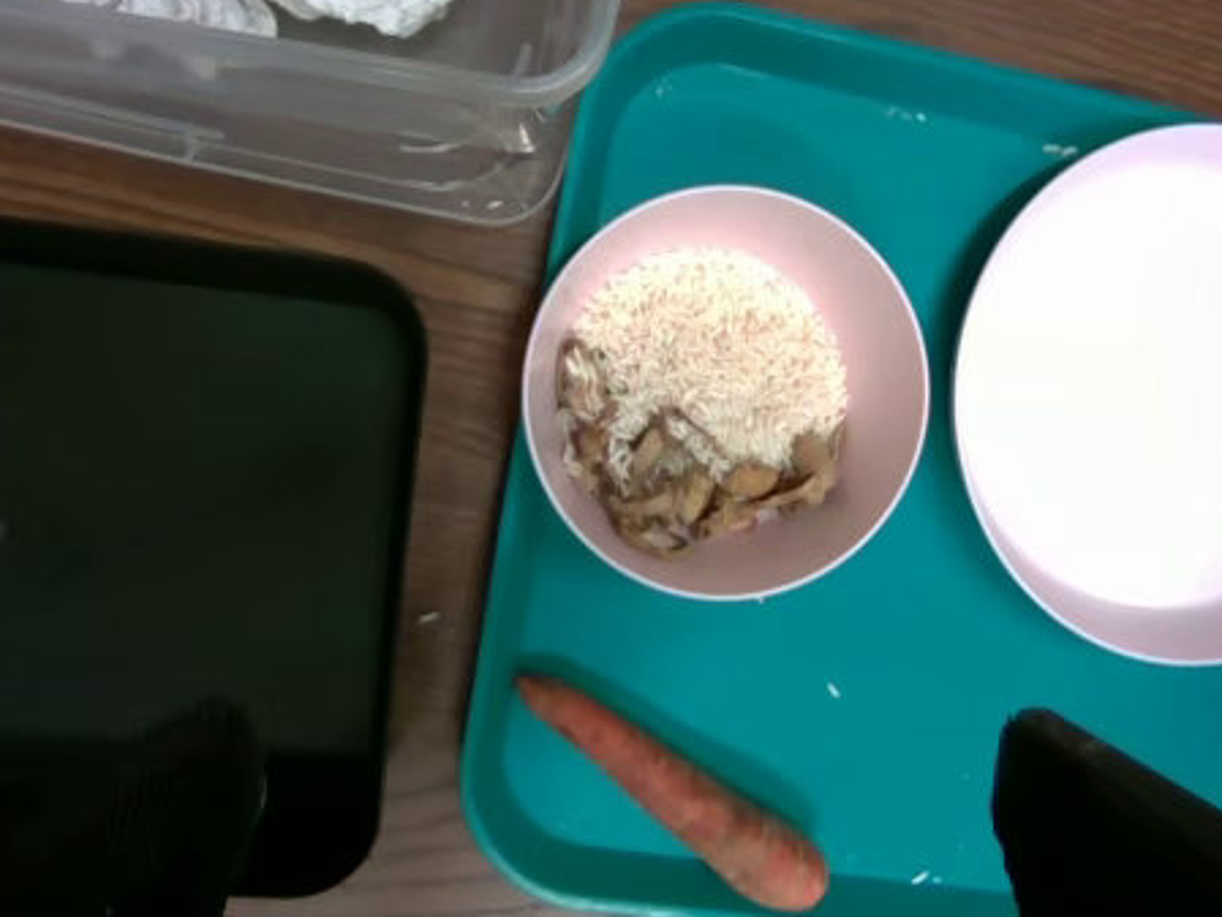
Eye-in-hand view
In the picture, is moving to the teal tray at column 915, row 137 from the centre a move towards or away from the left edge?
away from
To push the plate at column 1201, row 360 off the farther of the photo's left and right edges, which side of it do I poke, right or left?
right
Gust hitting the plate at column 1201, row 360 on its centre-facing side: would it move right or left in the photo?
right
